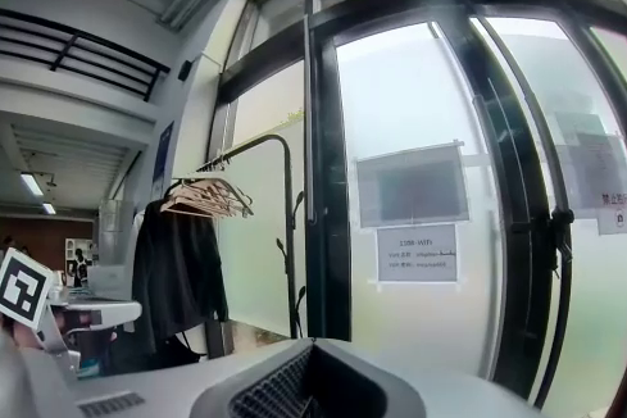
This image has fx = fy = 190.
Query: Estimate the paper notice at [417, 251]'s real width, not how big it looks in the image.
Result: Roughly 20.8 centimetres.
Query: So how long's the paper notice at [417, 251]?
Result: I'd put the paper notice at [417, 251] at 29.5 centimetres.
